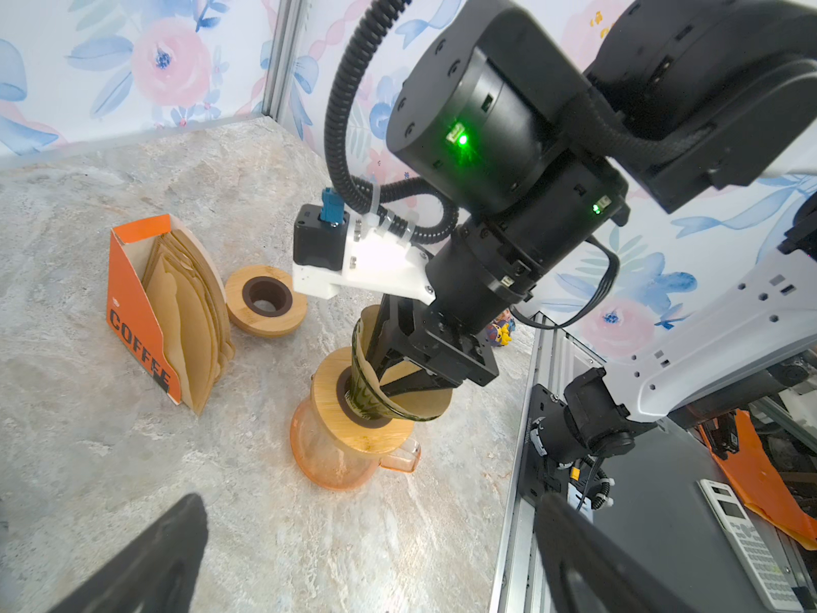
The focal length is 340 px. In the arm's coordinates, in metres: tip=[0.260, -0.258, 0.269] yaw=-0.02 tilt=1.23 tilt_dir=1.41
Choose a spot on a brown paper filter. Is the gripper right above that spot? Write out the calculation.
Brown paper filter: pixel (415, 397)
Spot straight below the gripper: (244, 604)
Offset right in the image ≈ 0.089 m
Offset up in the image ≈ 0.115 m
Image right, in the arm's axes = (cos(yaw), sin(yaw)) = (cos(-0.02), sin(-0.02)) = (1.000, -0.020)
Image up, in the arm's axes = (-sin(yaw), cos(yaw)) = (0.020, 1.000)
Move = offset right × image right + offset up × image up = 0.089 × (1.000, -0.020) + 0.115 × (0.020, 1.000) = (0.091, 0.113) m
Goal = tip + move = (0.260, -0.258) + (0.091, 0.113) = (0.351, -0.145) m
Distance to move = √(0.091² + 0.113²) = 0.145 m
Lined up (within 0.02 m)? 0.145 ≥ 0.02, so no
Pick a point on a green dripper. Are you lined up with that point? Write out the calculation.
Green dripper: pixel (365, 390)
Spot straight below the gripper: (244, 604)
Offset right in the image ≈ 0.051 m
Offset up in the image ≈ 0.120 m
Image right, in the arm's axes = (cos(yaw), sin(yaw)) = (cos(-0.02), sin(-0.02)) = (1.000, -0.020)
Image up, in the arm's axes = (-sin(yaw), cos(yaw)) = (0.020, 1.000)
Move = offset right × image right + offset up × image up = 0.051 × (1.000, -0.020) + 0.120 × (0.020, 1.000) = (0.053, 0.119) m
Goal = tip + move = (0.260, -0.258) + (0.053, 0.119) = (0.313, -0.139) m
Distance to move = √(0.053² + 0.119²) = 0.130 m
Lined up (within 0.02 m)? 0.130 ≥ 0.02, so no
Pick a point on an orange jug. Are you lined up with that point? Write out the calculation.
Orange jug: pixel (333, 461)
Spot straight below the gripper: (244, 604)
Offset right in the image ≈ 0.064 m
Offset up in the image ≈ 0.112 m
Image right, in the arm's axes = (cos(yaw), sin(yaw)) = (cos(-0.02), sin(-0.02)) = (1.000, -0.020)
Image up, in the arm's axes = (-sin(yaw), cos(yaw)) = (0.020, 1.000)
Move = offset right × image right + offset up × image up = 0.064 × (1.000, -0.020) + 0.112 × (0.020, 1.000) = (0.066, 0.111) m
Goal = tip + move = (0.260, -0.258) + (0.066, 0.111) = (0.326, -0.147) m
Distance to move = √(0.066² + 0.111²) = 0.129 m
Lined up (within 0.02 m)? 0.129 ≥ 0.02, so no
